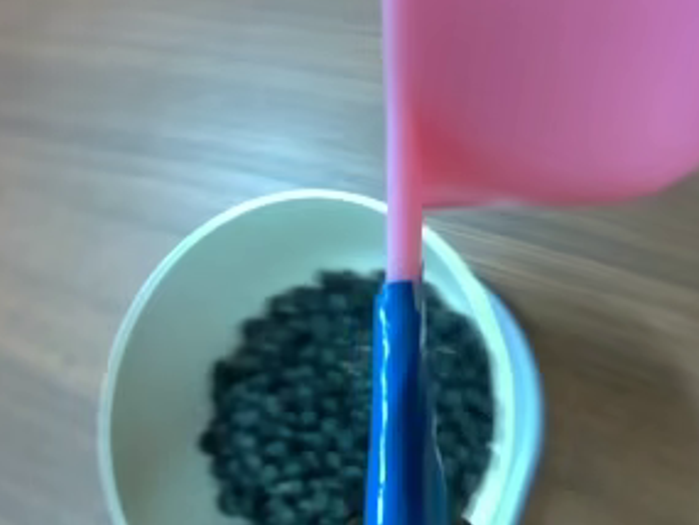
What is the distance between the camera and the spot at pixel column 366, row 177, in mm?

423 millimeters.

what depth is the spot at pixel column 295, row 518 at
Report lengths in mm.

329 millimeters.

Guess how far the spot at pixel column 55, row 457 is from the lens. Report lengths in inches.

18.5 inches.

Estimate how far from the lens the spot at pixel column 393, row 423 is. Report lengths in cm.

7.2 centimeters.

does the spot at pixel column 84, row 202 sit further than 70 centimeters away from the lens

No.

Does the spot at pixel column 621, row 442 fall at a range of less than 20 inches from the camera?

Yes.

